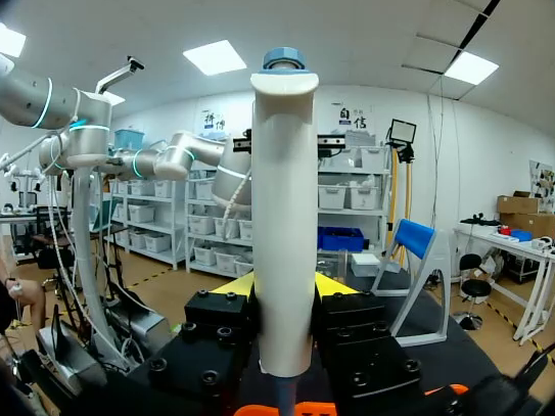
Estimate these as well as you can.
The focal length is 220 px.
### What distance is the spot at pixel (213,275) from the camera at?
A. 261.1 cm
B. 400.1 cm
A. 261.1 cm

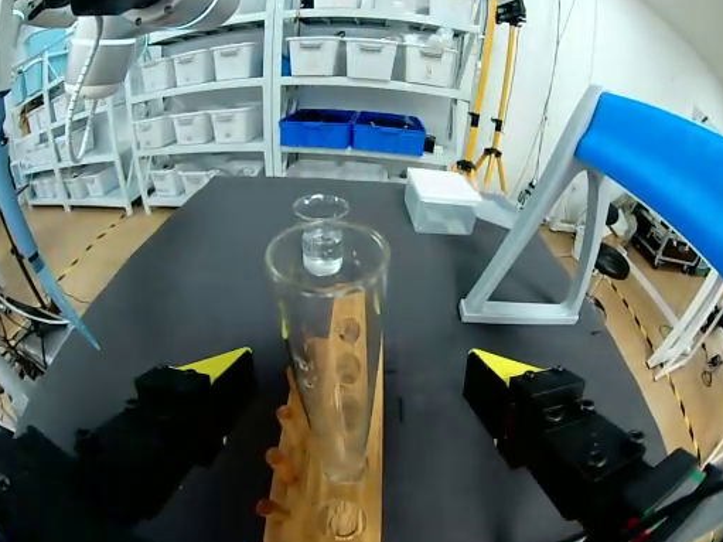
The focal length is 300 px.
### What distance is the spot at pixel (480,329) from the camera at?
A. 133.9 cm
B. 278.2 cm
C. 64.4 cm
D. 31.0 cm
D. 31.0 cm

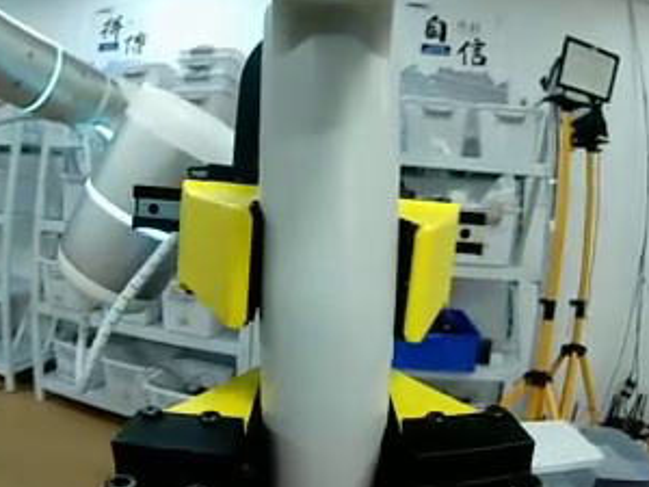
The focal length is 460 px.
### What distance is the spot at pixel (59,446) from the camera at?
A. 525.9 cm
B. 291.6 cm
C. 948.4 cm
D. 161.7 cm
D. 161.7 cm

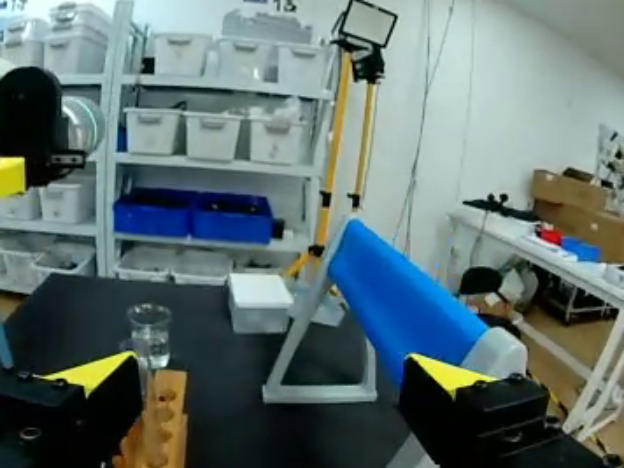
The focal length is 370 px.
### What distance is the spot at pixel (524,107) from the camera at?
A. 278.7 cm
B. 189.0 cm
A. 278.7 cm

